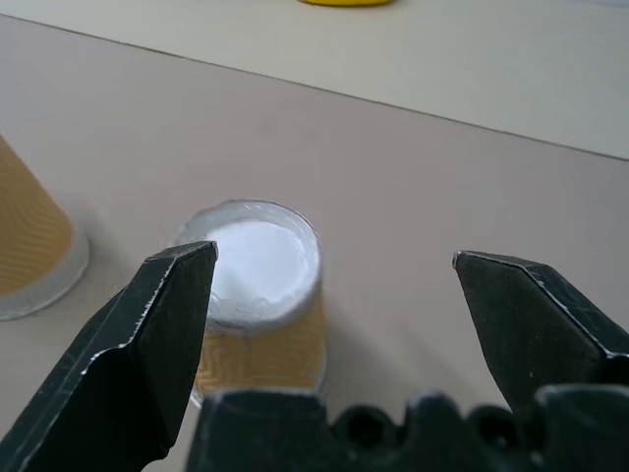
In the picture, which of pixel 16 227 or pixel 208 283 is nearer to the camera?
pixel 208 283

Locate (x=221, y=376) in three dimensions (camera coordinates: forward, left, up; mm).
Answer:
(135, 31, -50)

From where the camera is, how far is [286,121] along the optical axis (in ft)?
1.041

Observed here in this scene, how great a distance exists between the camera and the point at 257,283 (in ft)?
0.403

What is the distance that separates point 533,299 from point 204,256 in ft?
0.233

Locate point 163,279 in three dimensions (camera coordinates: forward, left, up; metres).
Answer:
(0.069, 0.026, -0.008)

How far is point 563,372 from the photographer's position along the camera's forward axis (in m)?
0.064

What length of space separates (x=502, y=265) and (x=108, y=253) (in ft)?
0.687

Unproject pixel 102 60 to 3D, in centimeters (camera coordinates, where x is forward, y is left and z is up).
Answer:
(36.0, 19.3, 16.2)

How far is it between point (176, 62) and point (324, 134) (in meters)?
0.172

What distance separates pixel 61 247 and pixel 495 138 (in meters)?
0.324

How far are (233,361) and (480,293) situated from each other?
0.260 ft

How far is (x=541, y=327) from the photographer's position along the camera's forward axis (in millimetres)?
70

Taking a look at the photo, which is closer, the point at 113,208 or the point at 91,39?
the point at 113,208

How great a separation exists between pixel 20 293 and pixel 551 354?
0.218m

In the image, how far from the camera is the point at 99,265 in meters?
0.216

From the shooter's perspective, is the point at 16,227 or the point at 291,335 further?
the point at 16,227

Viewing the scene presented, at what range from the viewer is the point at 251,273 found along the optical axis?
0.126 meters

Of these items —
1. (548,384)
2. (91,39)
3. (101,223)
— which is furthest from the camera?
(91,39)

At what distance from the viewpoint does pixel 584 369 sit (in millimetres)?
60

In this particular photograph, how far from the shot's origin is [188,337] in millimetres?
78

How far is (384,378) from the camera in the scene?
0.176 m

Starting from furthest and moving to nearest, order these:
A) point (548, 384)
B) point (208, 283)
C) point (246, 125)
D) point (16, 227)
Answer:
point (246, 125)
point (16, 227)
point (208, 283)
point (548, 384)
